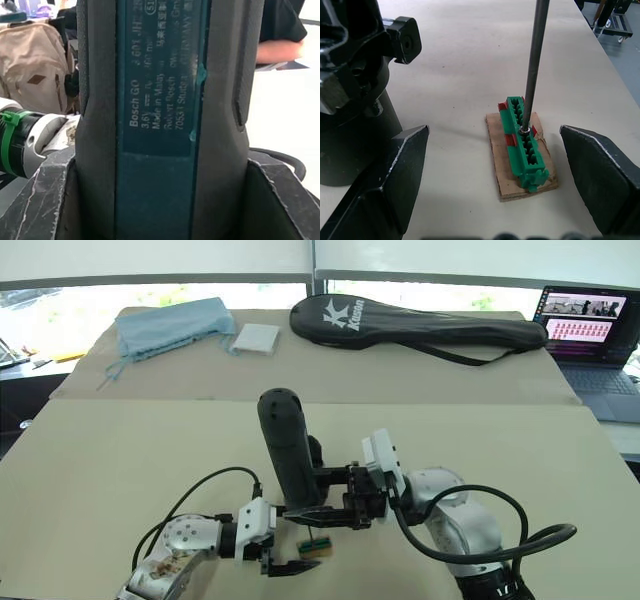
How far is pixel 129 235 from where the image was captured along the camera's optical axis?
73mm

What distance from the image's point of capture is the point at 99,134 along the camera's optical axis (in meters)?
0.067

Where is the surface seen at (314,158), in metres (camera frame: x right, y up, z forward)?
(0.155, -0.039, 0.377)

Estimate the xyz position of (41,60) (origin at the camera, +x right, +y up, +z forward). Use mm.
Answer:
(-399, 197, 1185)

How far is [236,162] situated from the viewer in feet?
0.237

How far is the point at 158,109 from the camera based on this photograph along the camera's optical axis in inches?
2.52

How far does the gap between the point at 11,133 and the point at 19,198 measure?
216 mm

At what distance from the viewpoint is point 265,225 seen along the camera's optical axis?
0.231 ft

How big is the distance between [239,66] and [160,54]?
1.5 cm

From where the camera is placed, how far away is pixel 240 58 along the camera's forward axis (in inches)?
2.58

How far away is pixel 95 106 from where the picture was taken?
0.217 feet

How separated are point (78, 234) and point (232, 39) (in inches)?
1.88

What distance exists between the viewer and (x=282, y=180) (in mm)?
71

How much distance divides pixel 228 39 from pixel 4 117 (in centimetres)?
24.6

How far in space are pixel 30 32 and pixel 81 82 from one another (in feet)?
4.068

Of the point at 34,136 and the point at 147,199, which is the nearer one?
the point at 147,199

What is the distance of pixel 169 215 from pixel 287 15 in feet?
3.525

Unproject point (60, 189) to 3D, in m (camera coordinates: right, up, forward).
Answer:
(-0.018, -0.013, 0.065)

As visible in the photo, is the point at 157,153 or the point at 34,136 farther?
the point at 34,136

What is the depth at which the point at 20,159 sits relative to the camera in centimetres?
25.7

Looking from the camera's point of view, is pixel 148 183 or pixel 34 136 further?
pixel 34 136
